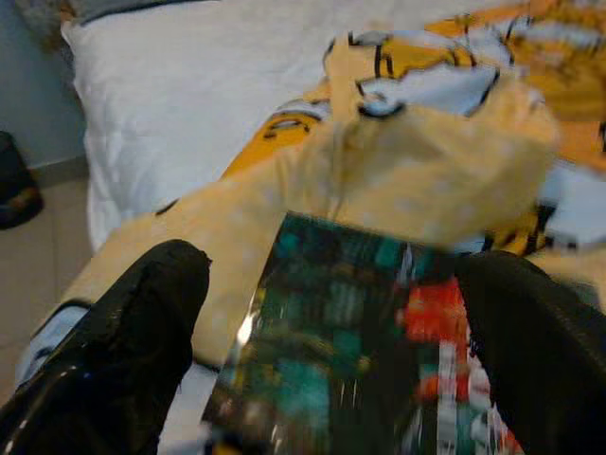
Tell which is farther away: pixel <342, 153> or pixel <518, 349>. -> pixel <342, 153>
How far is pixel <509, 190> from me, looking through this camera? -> ~27.8cm
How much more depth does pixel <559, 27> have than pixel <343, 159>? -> ~42.5cm
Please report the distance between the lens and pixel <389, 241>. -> ~25.2cm
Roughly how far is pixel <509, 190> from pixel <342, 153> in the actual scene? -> ~12.5cm
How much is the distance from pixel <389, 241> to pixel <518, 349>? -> ~17.8cm
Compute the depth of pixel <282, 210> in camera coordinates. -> ~26.4cm
